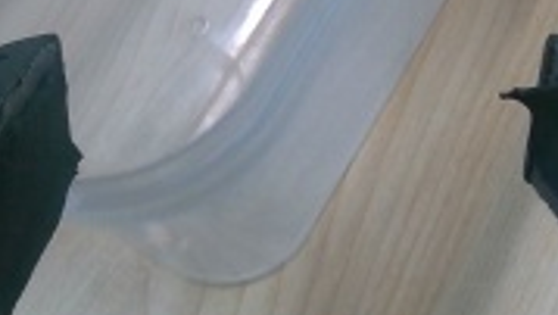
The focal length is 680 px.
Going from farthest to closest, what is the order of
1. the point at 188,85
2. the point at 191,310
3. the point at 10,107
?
1. the point at 188,85
2. the point at 191,310
3. the point at 10,107

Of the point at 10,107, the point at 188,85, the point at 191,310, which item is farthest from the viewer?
the point at 188,85

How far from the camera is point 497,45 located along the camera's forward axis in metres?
0.217

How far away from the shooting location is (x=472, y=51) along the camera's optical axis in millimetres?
217

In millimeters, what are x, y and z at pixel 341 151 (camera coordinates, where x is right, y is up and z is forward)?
(19, 2, 211)

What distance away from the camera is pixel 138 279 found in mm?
206

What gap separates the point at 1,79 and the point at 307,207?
130mm

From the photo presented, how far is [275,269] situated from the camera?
0.201m

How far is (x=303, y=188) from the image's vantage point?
20.9 centimetres

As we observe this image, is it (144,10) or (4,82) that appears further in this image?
(144,10)

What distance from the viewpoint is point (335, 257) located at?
0.658 ft

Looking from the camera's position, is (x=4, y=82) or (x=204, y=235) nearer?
(x=4, y=82)

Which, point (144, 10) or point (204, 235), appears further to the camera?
point (144, 10)

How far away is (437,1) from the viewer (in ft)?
0.739

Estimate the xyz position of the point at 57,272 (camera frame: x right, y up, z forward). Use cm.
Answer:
(-6.8, -3.5, 21.0)

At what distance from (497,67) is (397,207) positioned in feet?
0.183

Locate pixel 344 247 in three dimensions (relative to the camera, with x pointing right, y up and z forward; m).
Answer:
(0.019, -0.026, 0.201)

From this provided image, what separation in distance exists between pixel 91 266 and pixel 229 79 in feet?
0.242

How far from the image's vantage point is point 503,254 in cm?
19.5

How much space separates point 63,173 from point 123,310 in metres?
0.113

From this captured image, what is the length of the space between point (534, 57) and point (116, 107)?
0.137 metres

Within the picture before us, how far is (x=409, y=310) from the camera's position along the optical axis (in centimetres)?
19.3
